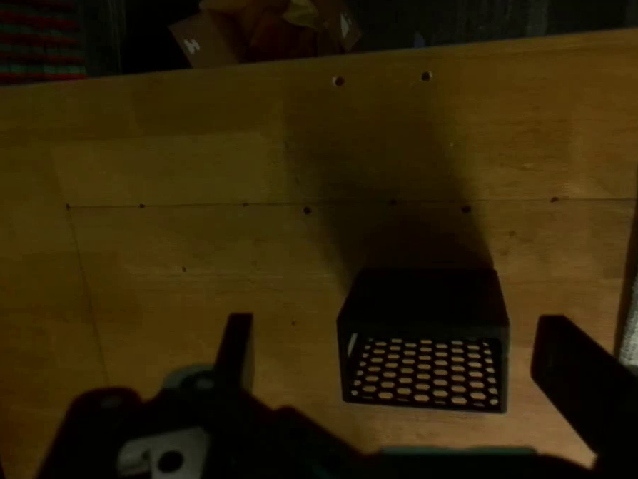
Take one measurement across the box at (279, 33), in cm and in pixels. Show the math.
Real span ≈ 44.4 cm
Opposite edges: (172, 33), (360, 33)
Apparent span = 360 - 172 = 188 px
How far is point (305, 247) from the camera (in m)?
0.570
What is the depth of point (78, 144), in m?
0.608
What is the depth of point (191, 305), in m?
0.634
